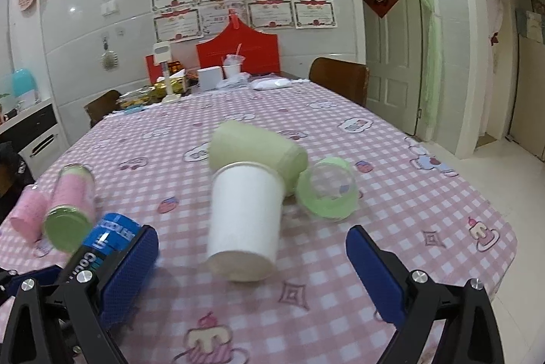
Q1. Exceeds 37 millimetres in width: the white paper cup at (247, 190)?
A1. Yes.

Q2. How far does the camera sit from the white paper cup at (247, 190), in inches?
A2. 7.6 inches.

